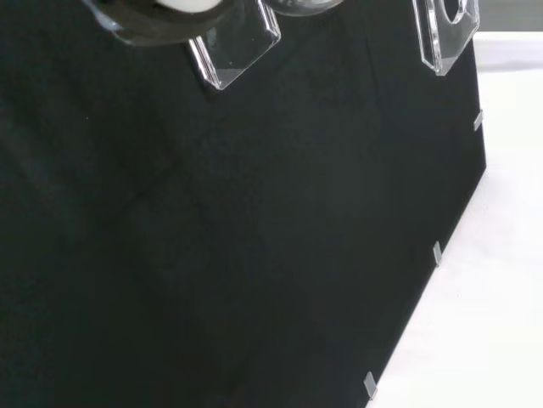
**Question:** I need to know which of point <506, 395> and point <129, 83> is farther from the camera.
**Answer:** Point <506, 395>, it's more distant.

**Question:** Between point <412, 339> and point <126, 178>, what's closest to the camera?
**Answer:** Point <126, 178>, by the look of it.

**Question:** Given point <469, 196> and point <125, 146>, return the one closer to the camera.
**Answer:** Point <125, 146> sits closer.

**Question:** Depth reading at point <212, 108> in centimetres? No need to be exact.
**Answer:** It's roughly 42 cm from the lens.

